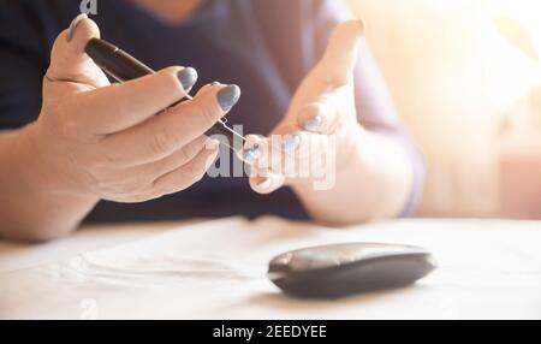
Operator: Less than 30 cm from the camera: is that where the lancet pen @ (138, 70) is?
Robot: No
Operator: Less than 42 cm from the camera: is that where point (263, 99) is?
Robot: No
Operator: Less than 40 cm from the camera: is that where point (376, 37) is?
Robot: No
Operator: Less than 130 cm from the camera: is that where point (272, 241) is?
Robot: Yes
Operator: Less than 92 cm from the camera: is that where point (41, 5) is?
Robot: Yes
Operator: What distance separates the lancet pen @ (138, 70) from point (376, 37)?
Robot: Approximately 23.4 cm.
